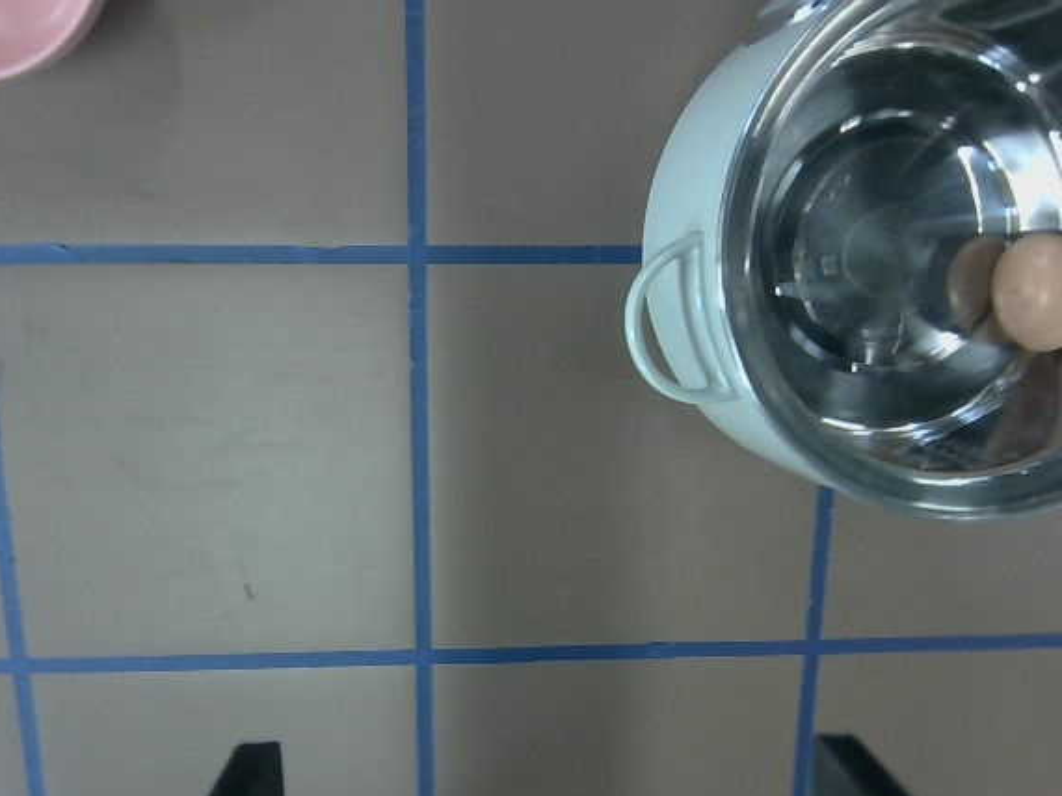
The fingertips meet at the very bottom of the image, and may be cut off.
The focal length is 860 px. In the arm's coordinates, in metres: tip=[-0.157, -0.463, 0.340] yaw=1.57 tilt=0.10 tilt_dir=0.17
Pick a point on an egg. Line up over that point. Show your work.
Egg: at (1027, 278)
Spot straight below the gripper: (483, 431)
Offset right in the picture ~ 0.271 m
Offset up in the picture ~ 0.082 m
Picture right, in the arm's axes = (cos(yaw), sin(yaw)) = (cos(1.57), sin(1.57)) = (0.001, 1.000)
Picture up, in the arm's axes = (-sin(yaw), cos(yaw)) = (-1.000, 0.001)
Move = offset right * picture right + offset up * picture up = 0.271 * (0.001, 1.000) + 0.082 * (-1.000, 0.001) = (-0.082, 0.271) m
New position = tip + move = (-0.157, -0.463) + (-0.082, 0.271) = (-0.239, -0.192) m
Length of the move = sqrt((-0.082)**2 + 0.271**2) = 0.283 m
Lined up before the move (within 0.02 m)? 0.283 >= 0.02, so no
